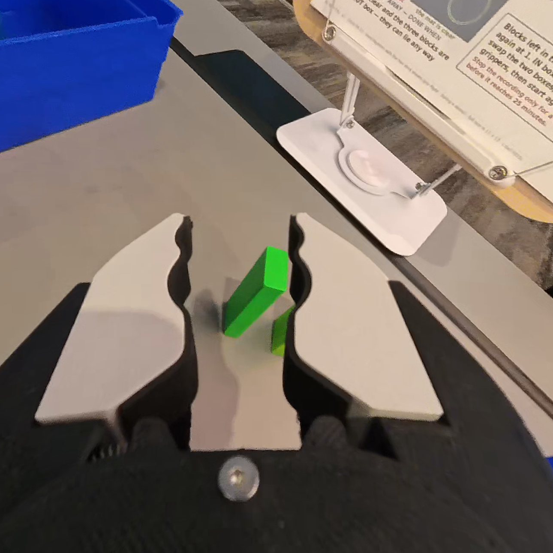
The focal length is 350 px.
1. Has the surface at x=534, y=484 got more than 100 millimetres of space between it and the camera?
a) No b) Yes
a
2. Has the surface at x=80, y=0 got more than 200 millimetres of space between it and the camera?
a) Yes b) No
a
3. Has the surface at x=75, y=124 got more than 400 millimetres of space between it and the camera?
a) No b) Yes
a
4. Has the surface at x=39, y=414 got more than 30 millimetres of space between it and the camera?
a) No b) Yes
b
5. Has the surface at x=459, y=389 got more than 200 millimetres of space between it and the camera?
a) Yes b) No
b
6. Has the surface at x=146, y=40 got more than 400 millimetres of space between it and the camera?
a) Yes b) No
b
